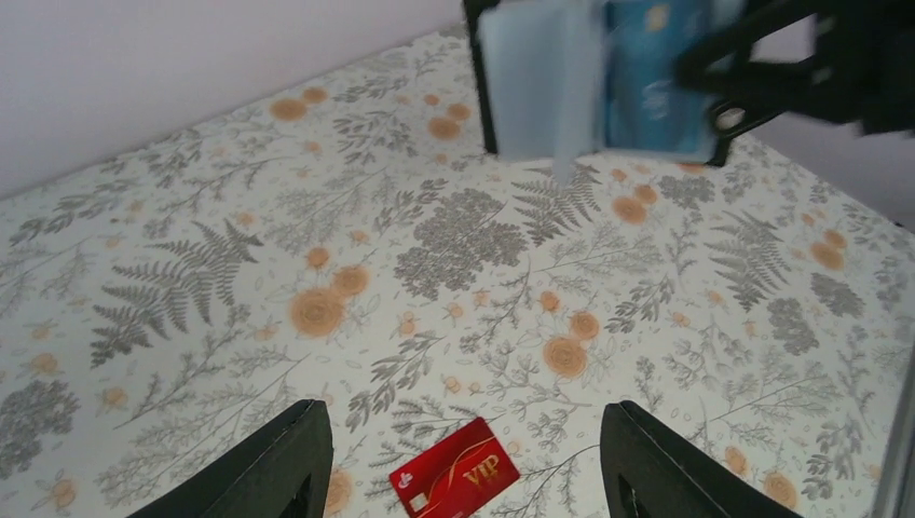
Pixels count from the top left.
how much do i slide the jaws over and up or down so they're lined up on the red credit card at <462, 472>
I need it in cm. Leave out the unit. Count right and up as positive.
=> -0.2, -21.9
Project the fingertip-to-red credit card at <462, 472> vector onto the approach axis: how long is it in cm? Leave out the unit.
=> 17.5
